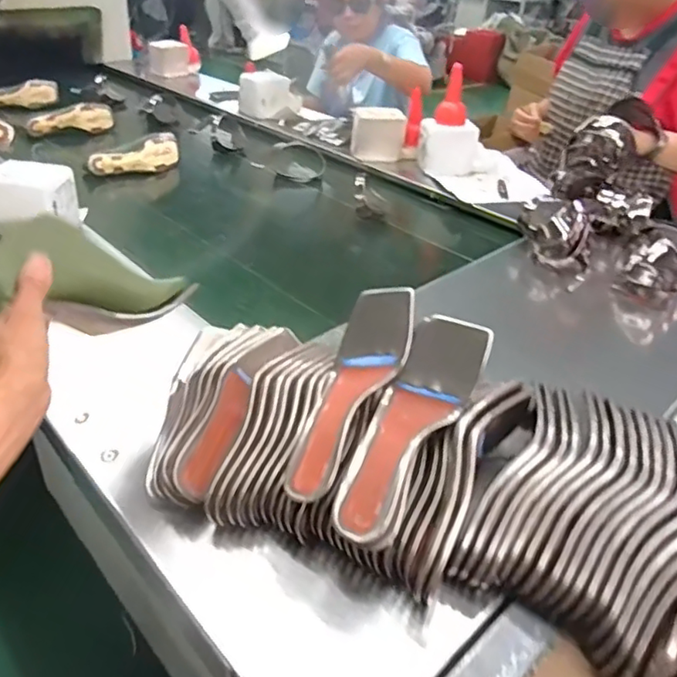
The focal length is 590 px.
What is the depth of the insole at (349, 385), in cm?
58.6
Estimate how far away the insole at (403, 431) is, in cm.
55.0
